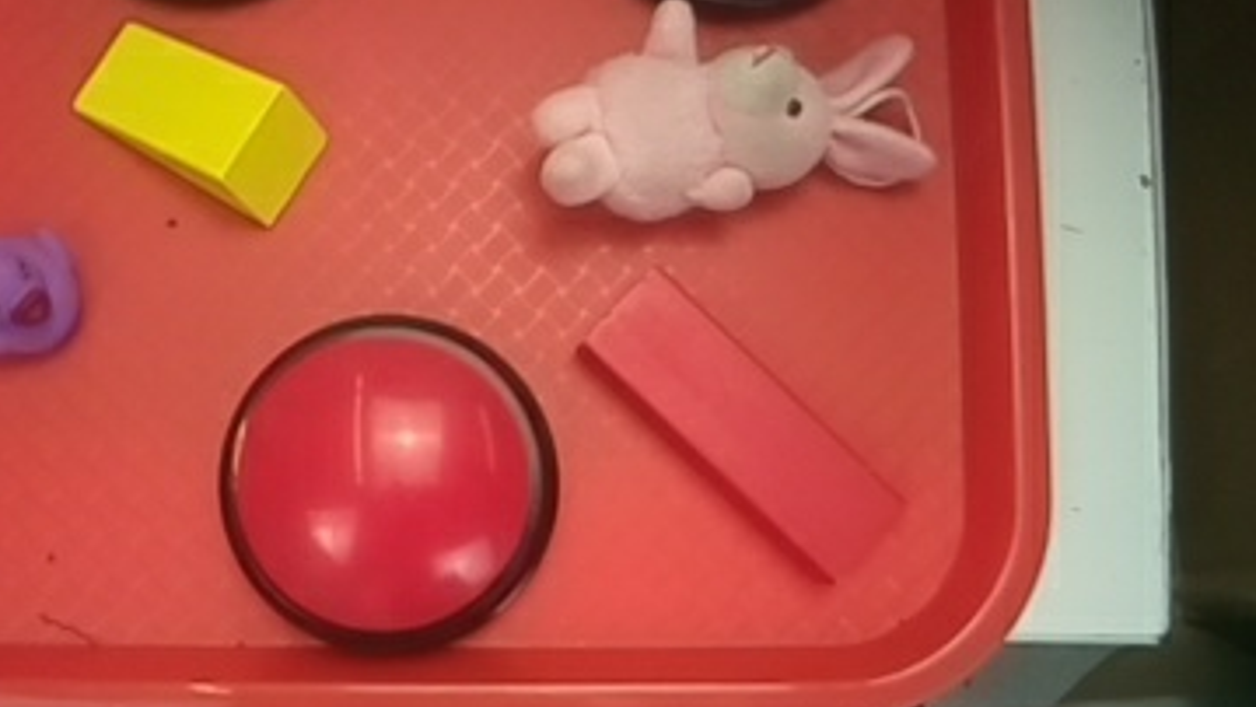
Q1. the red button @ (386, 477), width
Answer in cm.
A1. 8.4

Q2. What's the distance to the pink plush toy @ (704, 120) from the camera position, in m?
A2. 0.301

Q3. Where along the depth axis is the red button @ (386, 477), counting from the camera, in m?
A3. 0.279

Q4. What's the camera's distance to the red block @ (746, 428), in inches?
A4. 12.0

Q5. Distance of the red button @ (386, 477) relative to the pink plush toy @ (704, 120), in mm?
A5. 126

